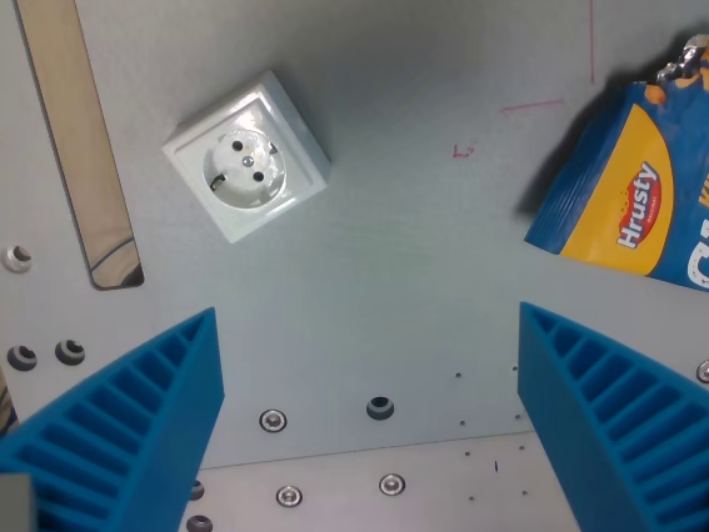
Input: Checking: how far is the grey metal desk located at x=420, y=286 from the spot at pixel x=331, y=406 in cm?
Output: ~10.3 cm
Input: Is the blue-and-orange snack bag less than 50 cm out from the lens?
Output: Yep
Input: In this picture, how far from the camera is the white square wall socket in cm?
Output: 39.5 cm or so.
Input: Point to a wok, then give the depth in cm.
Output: I can't spot any wok.
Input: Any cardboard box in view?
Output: Nope
